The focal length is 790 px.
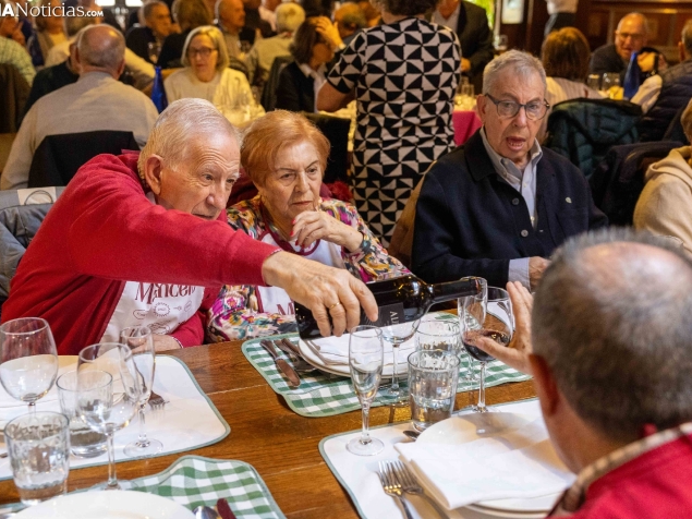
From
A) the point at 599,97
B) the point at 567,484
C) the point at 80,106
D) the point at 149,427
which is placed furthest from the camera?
the point at 599,97

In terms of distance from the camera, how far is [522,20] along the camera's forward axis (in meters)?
9.96

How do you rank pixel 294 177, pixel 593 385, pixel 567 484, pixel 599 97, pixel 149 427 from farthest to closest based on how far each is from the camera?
1. pixel 599 97
2. pixel 294 177
3. pixel 149 427
4. pixel 567 484
5. pixel 593 385

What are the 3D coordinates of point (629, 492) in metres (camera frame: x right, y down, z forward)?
(0.28, 0.23, 0.78)

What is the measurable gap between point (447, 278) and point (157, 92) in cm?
325

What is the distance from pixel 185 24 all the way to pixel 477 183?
430 cm

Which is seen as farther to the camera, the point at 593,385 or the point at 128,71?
the point at 128,71

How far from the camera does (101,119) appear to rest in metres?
3.83

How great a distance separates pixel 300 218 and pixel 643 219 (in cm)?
132

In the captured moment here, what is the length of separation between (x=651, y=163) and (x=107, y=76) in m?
2.60

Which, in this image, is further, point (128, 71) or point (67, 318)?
point (128, 71)

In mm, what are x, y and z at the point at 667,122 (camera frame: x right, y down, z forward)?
(1929, -821, 4715)

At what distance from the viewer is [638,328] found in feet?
2.58

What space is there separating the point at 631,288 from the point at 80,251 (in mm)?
1309

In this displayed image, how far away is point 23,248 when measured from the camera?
2277 mm

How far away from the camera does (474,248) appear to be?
8.44 feet

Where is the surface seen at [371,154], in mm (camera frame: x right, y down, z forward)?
(122, -511, 3813)

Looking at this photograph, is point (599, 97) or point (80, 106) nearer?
point (80, 106)

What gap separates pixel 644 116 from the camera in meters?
4.87

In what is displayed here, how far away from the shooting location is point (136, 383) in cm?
133

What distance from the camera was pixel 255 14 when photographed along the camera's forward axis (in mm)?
7889

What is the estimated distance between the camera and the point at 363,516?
3.95 ft

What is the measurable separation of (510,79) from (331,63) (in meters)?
2.28
